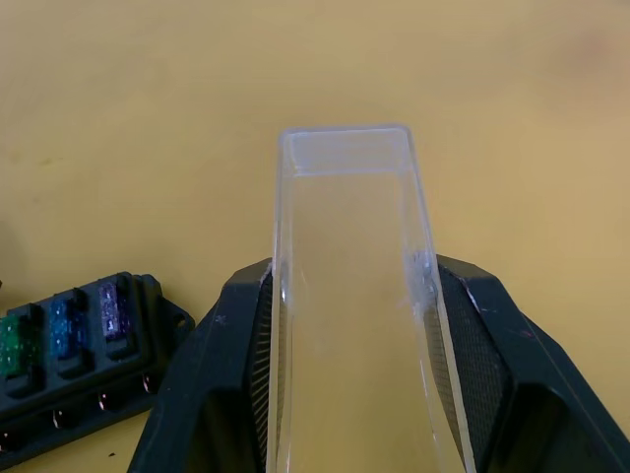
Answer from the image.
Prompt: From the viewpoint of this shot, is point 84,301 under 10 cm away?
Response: No

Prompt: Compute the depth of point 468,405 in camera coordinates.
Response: 6.8 cm

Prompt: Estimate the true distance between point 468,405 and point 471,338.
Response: 1.2 cm

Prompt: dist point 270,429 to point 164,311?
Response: 9.3 cm

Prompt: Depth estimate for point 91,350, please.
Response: 12.6 cm

